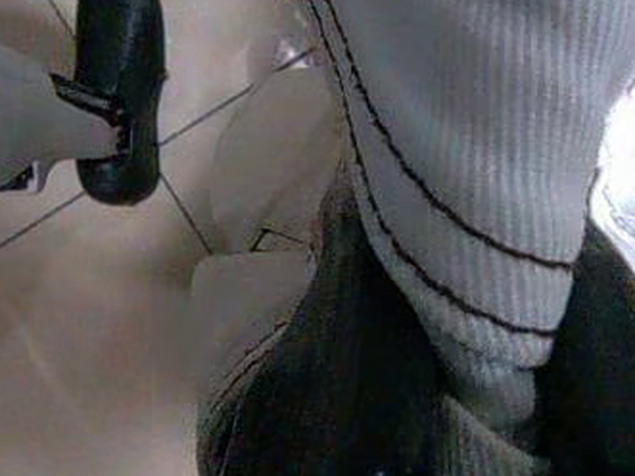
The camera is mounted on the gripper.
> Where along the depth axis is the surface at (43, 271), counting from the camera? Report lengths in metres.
0.70 metres
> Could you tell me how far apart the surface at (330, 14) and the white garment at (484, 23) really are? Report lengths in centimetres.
2 centimetres
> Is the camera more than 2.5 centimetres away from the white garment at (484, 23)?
yes
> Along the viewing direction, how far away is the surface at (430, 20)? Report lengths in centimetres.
6 centimetres
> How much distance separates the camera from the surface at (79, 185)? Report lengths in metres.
0.68 metres
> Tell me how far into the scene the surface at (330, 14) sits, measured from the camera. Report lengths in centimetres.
7 centimetres
